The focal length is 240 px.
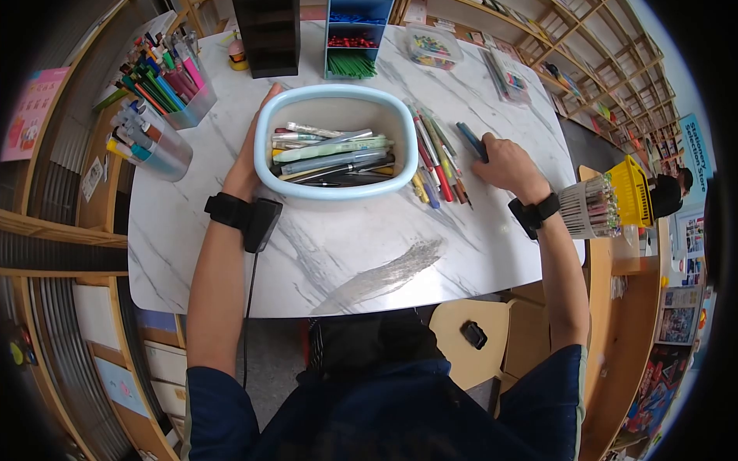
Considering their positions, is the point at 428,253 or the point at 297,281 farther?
the point at 428,253

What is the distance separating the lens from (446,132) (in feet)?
1.23

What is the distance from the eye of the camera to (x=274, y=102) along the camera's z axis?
20.4 centimetres

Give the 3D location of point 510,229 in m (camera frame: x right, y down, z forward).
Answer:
(0.253, -0.003, 0.376)

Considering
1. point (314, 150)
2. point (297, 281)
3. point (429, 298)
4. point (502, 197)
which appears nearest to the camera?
point (314, 150)

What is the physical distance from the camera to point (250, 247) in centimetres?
27.2

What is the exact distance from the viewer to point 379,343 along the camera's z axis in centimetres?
44.3

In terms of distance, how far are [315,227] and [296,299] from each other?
102 mm

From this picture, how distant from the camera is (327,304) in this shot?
0.31m

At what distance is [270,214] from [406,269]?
20.0cm

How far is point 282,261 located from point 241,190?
0.360 feet

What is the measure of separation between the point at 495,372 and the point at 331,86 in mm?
966

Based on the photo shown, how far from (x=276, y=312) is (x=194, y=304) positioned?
0.11 m

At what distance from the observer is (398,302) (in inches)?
13.09

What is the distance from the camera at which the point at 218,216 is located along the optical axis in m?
0.24

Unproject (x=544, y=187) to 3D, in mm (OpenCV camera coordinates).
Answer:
(241, -60, 260)

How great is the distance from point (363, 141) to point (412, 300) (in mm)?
227

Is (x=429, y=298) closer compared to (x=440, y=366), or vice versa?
(x=429, y=298)

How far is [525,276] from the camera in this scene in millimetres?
370

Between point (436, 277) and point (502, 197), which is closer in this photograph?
point (436, 277)

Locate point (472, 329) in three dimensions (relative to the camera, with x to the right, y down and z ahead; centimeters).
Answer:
(32.2, 30.1, 64.2)

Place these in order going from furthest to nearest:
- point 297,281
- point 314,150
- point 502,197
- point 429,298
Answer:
1. point 502,197
2. point 429,298
3. point 297,281
4. point 314,150

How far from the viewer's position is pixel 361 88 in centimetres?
23.0
